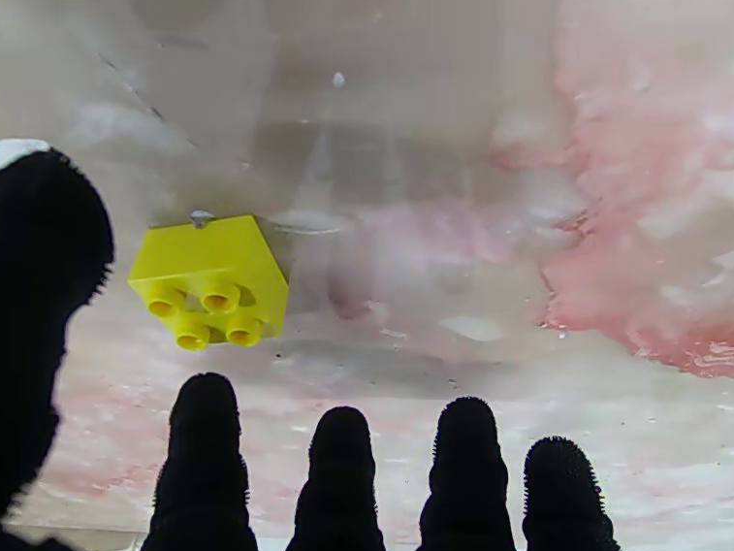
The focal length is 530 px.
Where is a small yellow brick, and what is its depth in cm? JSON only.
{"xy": [210, 279], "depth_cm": 13.9}
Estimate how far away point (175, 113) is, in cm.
12.4
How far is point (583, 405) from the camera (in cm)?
22.1
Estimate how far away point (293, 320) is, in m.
0.184
